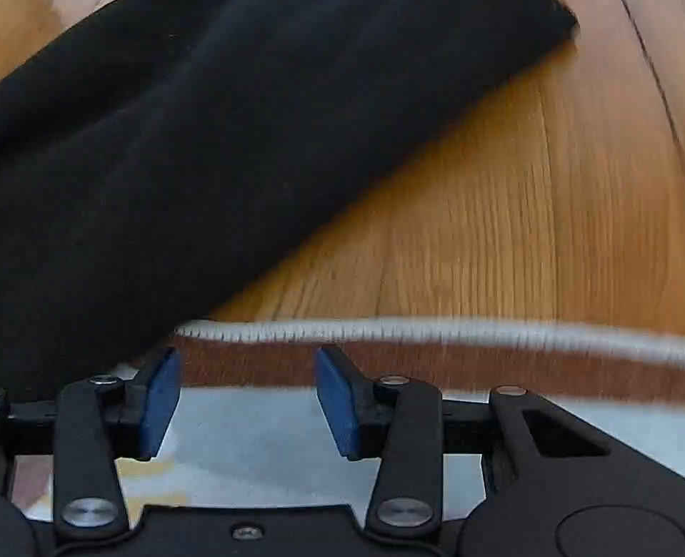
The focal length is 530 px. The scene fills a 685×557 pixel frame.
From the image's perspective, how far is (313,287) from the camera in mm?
192

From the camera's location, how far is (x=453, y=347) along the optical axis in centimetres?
17.2

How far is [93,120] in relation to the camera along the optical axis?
0.773 feet

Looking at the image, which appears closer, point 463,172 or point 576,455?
point 576,455

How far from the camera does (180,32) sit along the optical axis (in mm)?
256

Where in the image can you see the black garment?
(140, 141)

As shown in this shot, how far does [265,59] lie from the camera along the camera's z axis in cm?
22.4

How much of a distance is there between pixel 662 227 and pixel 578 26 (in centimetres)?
13.0

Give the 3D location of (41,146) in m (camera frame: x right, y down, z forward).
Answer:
(-0.151, -0.067, 0.232)

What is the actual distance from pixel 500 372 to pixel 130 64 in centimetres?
22.8

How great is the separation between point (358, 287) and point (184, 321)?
0.06m

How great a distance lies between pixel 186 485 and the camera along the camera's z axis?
16.0 cm

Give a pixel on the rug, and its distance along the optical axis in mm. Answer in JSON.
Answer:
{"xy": [505, 356], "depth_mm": 167}

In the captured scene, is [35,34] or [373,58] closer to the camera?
[373,58]

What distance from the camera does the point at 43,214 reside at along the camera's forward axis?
0.21 m

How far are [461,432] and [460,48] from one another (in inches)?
7.29

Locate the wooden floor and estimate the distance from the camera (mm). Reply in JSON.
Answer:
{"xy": [576, 171], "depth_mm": 199}

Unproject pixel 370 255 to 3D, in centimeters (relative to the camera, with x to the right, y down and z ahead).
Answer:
(1.0, -0.8, 19.5)

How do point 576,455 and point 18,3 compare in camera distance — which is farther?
point 18,3

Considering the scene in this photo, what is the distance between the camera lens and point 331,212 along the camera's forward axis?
0.663 ft
